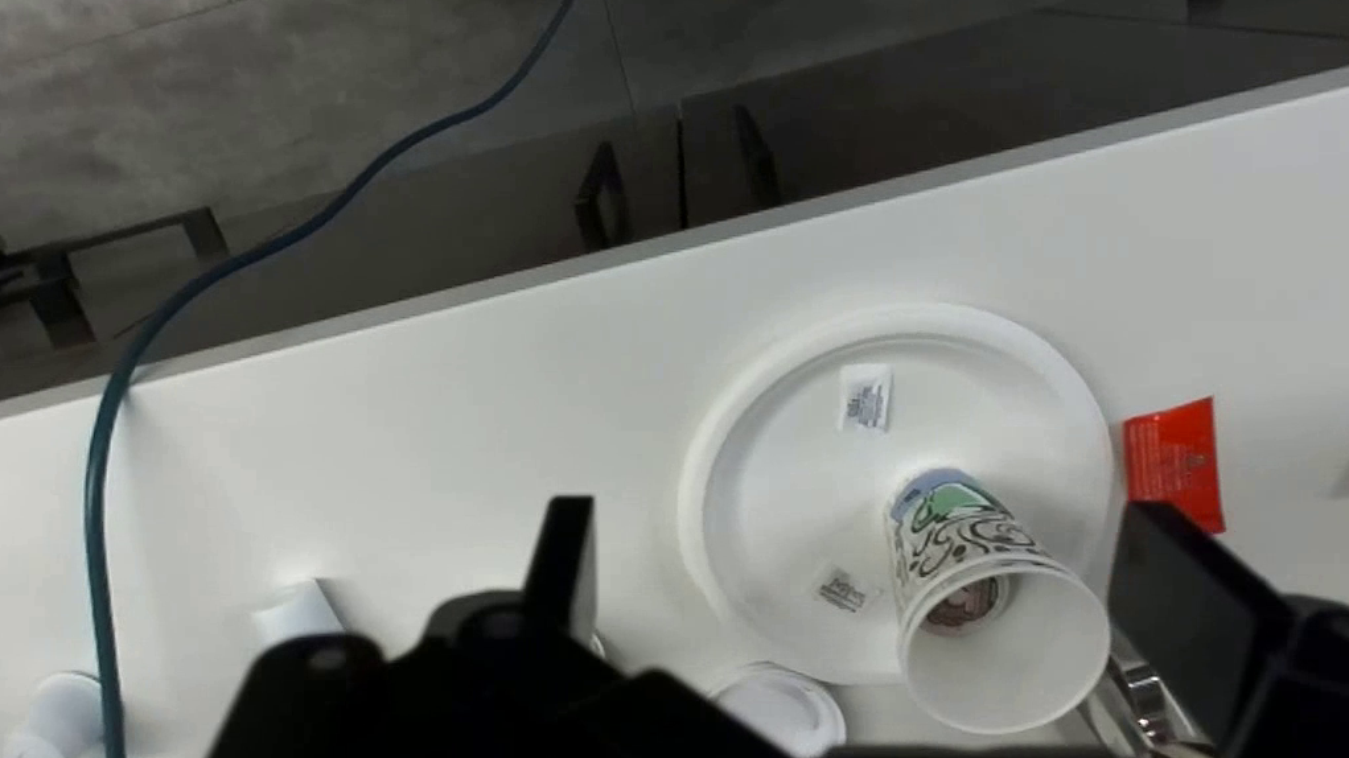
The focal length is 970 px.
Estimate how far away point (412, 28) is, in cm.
126.9
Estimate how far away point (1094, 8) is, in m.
1.065
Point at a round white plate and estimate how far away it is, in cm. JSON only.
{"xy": [789, 477], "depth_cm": 52.2}
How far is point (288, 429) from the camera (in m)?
0.512
